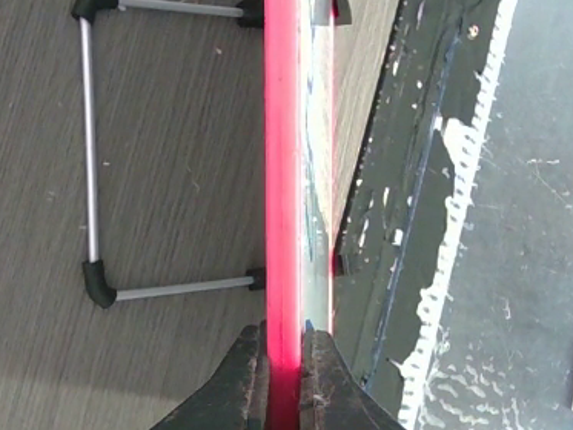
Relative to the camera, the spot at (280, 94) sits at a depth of 11.5 cm.
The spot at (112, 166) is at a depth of 34.7 cm.
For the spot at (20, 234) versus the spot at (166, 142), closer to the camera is the spot at (20, 234).
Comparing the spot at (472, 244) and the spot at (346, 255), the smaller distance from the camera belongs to the spot at (346, 255).
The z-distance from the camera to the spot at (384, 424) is 9.0 cm.
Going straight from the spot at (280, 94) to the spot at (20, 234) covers 24.0 cm.
